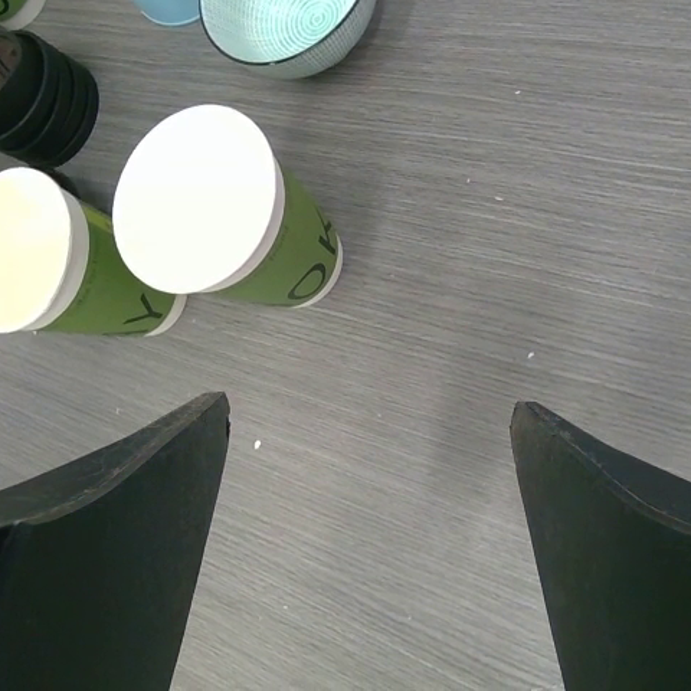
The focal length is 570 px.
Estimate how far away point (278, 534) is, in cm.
33.7
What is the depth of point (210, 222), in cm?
25.1
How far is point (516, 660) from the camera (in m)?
0.285
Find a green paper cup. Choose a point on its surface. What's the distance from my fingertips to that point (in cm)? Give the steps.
Where the fingertips would meet: at (367, 413), depth ≈ 14.9 cm
Green paper cup: at (35, 265), depth ≈ 28.3 cm
Forward = object depth - fingertip depth = 28.3 - 14.9 = 13.4 cm
Right of the fingertips ≈ -17.1 cm
Down from the fingertips ≈ -5.8 cm
Straight-line distance = √(forward² + right² + down²) = √(13.4² + (-17.1)² + (-5.8)²) = 22.5 cm
